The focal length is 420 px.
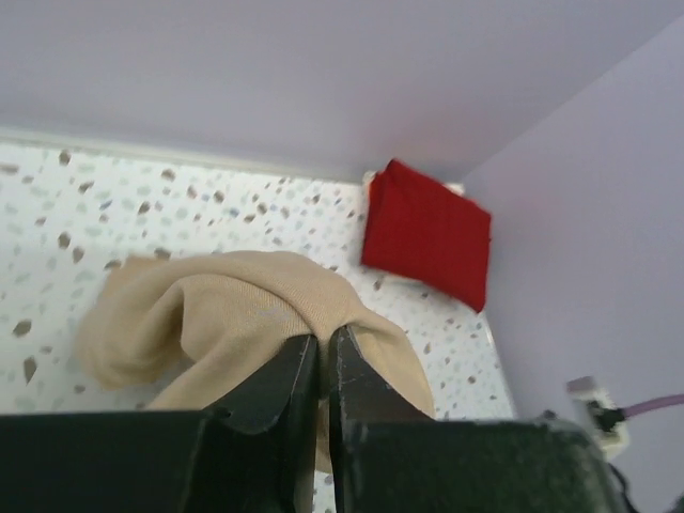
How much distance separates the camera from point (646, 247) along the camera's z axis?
66.9 cm

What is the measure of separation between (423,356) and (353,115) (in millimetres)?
427

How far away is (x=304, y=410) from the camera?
7.3 cm

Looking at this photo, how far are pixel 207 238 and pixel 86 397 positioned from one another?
25.0 cm

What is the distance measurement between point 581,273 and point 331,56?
57.2 centimetres

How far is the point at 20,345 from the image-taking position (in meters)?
0.442

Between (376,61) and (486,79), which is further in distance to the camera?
(486,79)

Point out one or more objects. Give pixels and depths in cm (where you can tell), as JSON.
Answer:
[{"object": "tan cloth", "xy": [215, 305]}, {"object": "flat rectangle", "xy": [428, 229], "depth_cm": 74.7}]

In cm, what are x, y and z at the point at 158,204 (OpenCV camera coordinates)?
(-26.9, -7.8, 58.5)

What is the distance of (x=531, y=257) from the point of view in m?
0.834

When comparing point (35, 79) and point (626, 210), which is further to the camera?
point (626, 210)

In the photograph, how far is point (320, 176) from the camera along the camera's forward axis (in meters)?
0.771

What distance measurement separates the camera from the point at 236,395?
82 mm

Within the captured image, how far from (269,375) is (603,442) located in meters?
0.340

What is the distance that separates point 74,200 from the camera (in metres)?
0.526

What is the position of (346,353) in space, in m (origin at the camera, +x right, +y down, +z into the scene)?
(-0.001, 0.024, 0.109)

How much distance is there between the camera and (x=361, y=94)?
630 millimetres

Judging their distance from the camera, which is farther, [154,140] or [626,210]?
[626,210]
